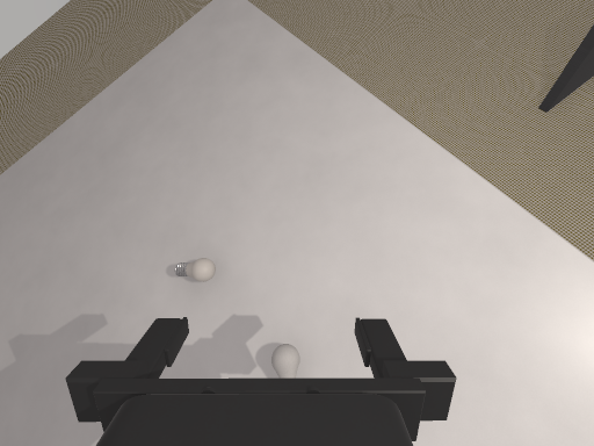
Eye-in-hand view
> Say which is more distant from the camera: the bulb at <285, 361> or point <168, 185>.
Point <168, 185>
> Point <326, 216> and point <81, 293>: which is further from the camera?
Point <81, 293>
> Point <80, 139> farther than point <197, 201> by? [centimeters]
11.6 cm
> Depth estimate for point <81, 135>, please. [centimeters]
44.4 cm
